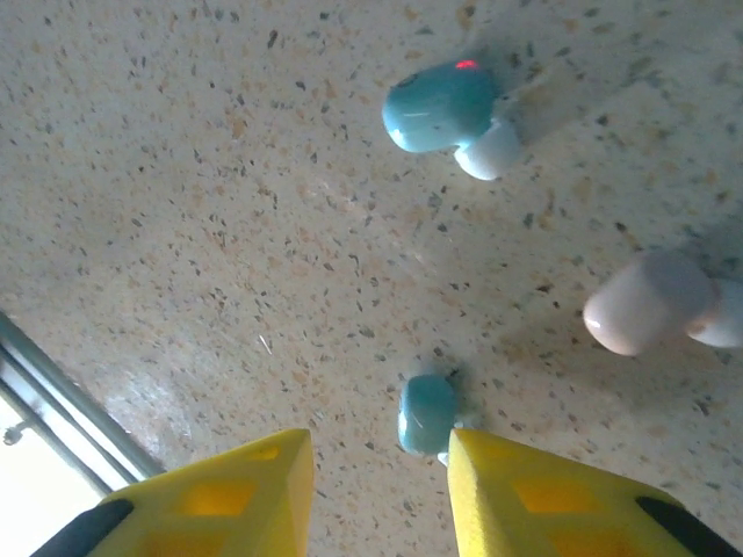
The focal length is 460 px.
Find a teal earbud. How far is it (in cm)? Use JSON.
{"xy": [427, 413], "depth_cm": 10.9}
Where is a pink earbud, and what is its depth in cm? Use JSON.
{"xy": [644, 302], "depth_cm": 8.1}
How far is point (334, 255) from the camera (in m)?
0.12
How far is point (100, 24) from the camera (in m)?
0.13
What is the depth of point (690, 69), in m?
0.07
